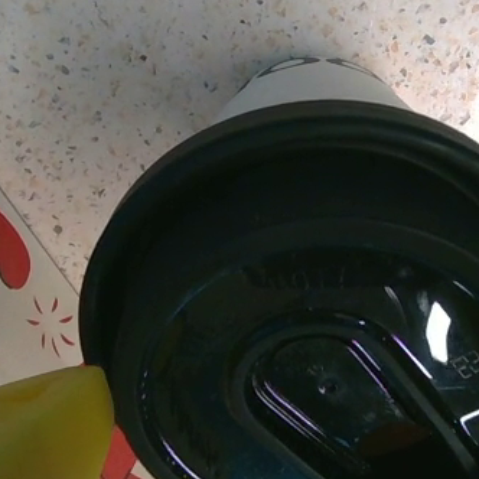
What move in the plane normal to the approach direction makes the tool tip face the takeout coffee at (326, 365) head-on? Measure in meters. Answer: right: 0.000, up: 0.005
